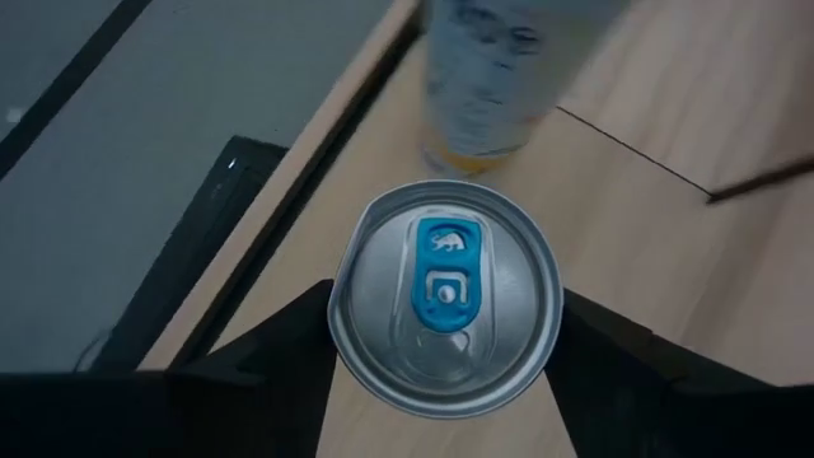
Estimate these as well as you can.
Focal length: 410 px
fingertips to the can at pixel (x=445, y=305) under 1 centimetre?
No.
